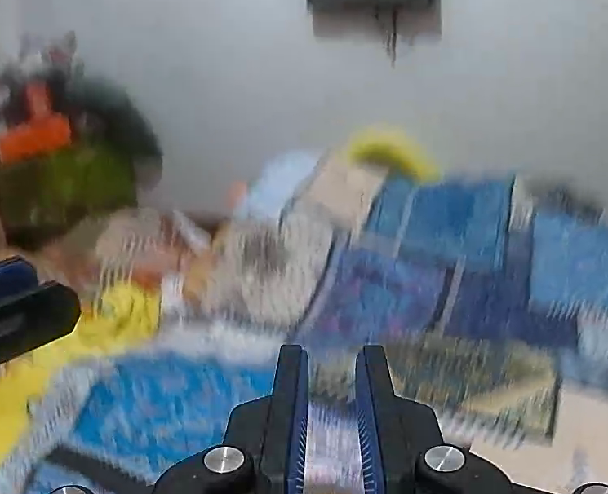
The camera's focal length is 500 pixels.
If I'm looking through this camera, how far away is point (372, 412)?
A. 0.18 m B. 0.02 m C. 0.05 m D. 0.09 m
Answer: D. 0.09 m
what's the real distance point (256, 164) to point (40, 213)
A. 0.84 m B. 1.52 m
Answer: A. 0.84 m
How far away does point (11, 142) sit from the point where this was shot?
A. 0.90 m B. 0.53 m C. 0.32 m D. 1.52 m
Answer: D. 1.52 m
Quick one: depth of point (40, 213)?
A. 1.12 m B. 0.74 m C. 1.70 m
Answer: C. 1.70 m
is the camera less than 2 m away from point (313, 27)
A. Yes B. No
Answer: A. Yes
